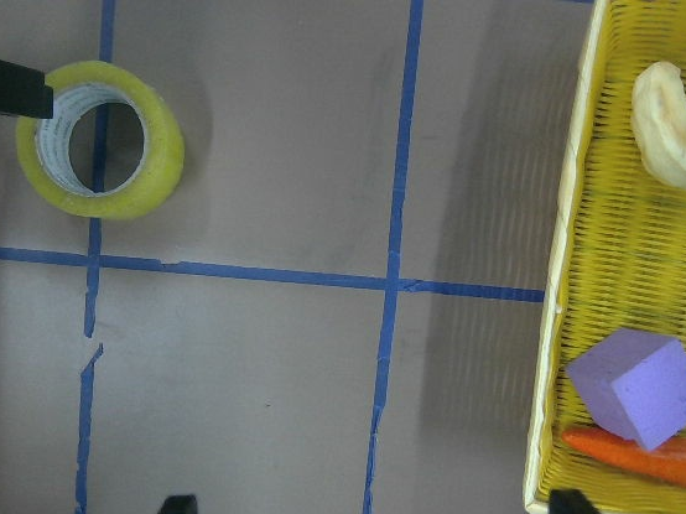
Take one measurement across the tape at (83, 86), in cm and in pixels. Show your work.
True size ≈ 10.9 cm
Edges: (61, 208), (142, 82)
Size in the image = √((142 − 61)² + (208 − 82)²) = 150 px
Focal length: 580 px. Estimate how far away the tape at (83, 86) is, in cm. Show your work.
Depth = focal length × true size ÷ size in the image = 580 × 10.9 ÷ 150 = 42.1 cm
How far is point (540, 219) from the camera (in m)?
0.465
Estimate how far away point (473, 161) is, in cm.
46.1
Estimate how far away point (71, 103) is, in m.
0.436
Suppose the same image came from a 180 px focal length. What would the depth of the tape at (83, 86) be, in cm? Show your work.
Depth = focal length × true size ÷ size in the image = 180 × 10.9 ÷ 150 = 13.1 cm
